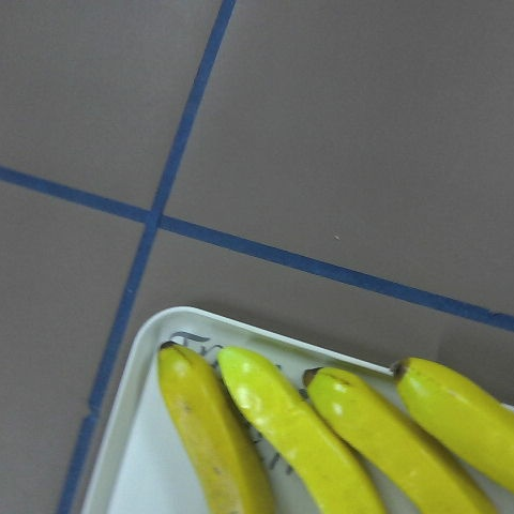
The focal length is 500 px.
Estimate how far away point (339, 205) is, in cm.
33.9
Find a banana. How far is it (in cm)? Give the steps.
Position in the image: (225, 459)
Endpoints: (183, 442), (239, 419)
Size in the image = sqrt((239 - 183)^2 + (442 - 419)^2) = 61 px
Physical size: about 3.5 cm
Distance from the camera = focal length * physical size / size in the image = 500 * 3.5 / 61 = 28.7 cm
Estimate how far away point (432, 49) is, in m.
0.35
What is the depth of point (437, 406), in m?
0.26
